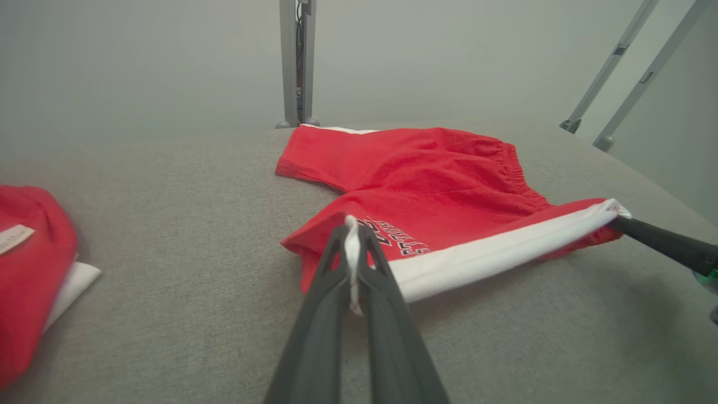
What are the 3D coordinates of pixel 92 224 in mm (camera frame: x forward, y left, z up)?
(230, 232, -9)

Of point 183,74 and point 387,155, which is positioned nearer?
point 387,155

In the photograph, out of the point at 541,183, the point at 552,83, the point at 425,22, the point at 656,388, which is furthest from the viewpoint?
the point at 552,83

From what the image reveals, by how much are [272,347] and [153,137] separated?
0.628 meters

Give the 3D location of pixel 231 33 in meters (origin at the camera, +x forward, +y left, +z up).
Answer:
(0.520, 0.247, 0.352)

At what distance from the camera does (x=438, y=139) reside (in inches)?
14.43

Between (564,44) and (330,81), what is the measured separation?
70.5 centimetres

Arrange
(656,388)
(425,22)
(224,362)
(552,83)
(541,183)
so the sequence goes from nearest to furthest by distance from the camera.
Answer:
(224,362)
(656,388)
(541,183)
(425,22)
(552,83)

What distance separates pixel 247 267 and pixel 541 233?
0.218 metres

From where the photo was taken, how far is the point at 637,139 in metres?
0.826

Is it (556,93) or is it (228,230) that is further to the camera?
(556,93)

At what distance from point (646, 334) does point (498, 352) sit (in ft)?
0.518

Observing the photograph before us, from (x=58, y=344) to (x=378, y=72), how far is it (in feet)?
2.351

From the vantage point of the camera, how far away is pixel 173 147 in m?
0.345

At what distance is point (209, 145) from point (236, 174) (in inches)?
3.80

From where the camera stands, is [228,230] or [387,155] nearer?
[228,230]

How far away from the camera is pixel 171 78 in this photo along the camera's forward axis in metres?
0.534

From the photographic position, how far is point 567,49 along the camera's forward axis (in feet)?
2.594

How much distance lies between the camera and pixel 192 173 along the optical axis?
29.8cm

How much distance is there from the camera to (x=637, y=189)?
1.426 ft

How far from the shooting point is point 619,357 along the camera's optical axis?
8.57 inches

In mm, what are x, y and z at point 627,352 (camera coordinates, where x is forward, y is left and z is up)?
(221, -228, -117)

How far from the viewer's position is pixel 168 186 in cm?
27.7
